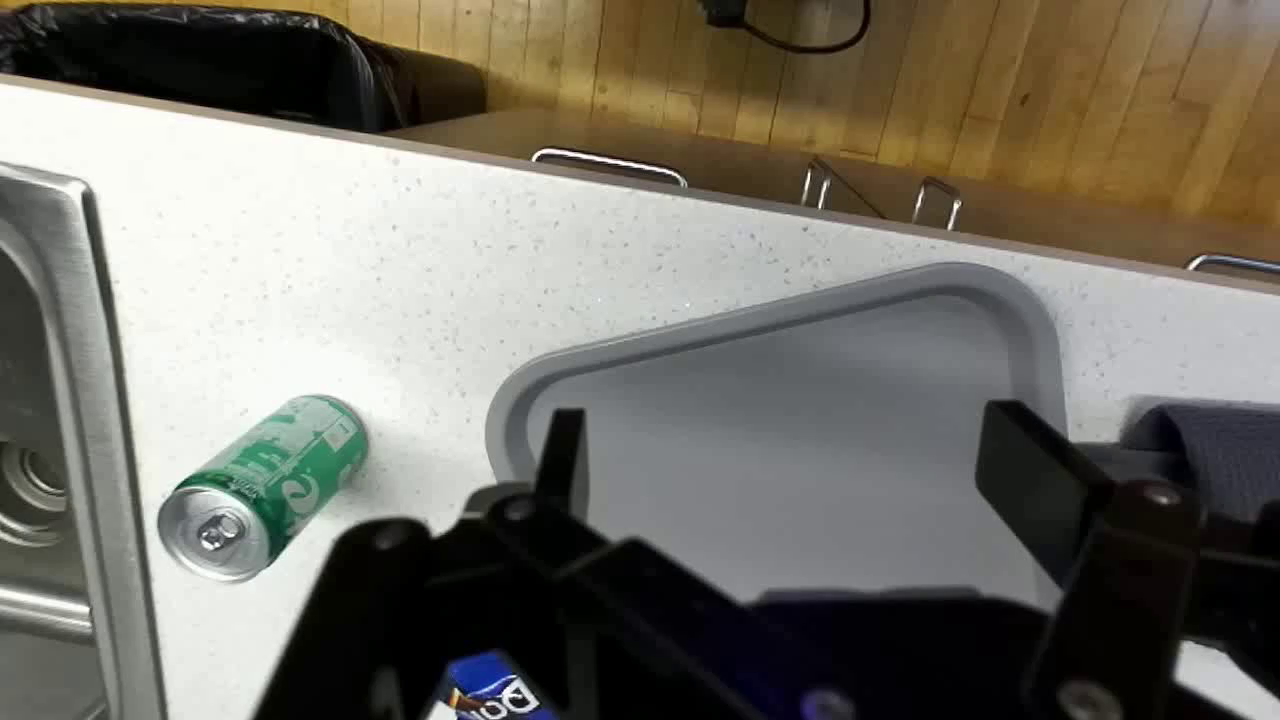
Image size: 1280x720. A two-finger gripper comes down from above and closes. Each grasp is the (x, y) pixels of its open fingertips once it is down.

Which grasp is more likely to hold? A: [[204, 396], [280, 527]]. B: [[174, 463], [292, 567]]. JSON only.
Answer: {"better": "B", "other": "finger_hits_object"}

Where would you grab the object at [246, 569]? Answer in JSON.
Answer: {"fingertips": [[192, 446], [311, 551]]}

